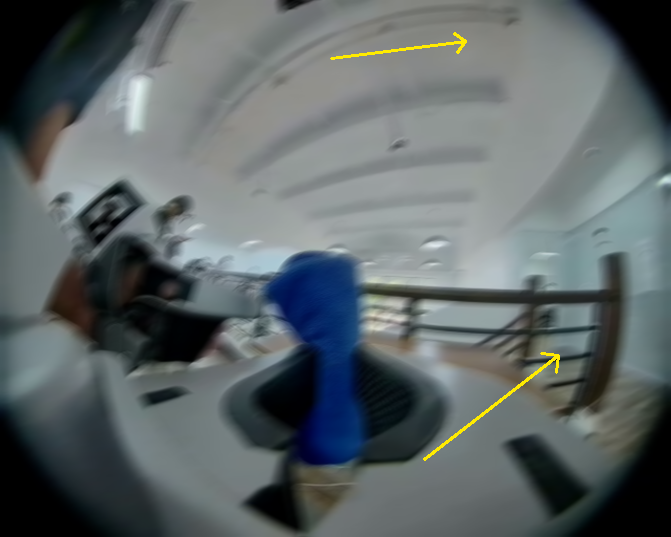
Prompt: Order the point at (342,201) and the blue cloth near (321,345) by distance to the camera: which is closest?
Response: blue cloth near (321,345)

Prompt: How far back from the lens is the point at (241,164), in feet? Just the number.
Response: 10.2

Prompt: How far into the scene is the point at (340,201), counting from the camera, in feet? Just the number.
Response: 15.5

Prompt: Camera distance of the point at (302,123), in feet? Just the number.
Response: 7.2

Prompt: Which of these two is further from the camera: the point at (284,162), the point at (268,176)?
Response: point at (268,176)

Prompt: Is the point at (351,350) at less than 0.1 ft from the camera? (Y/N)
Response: N

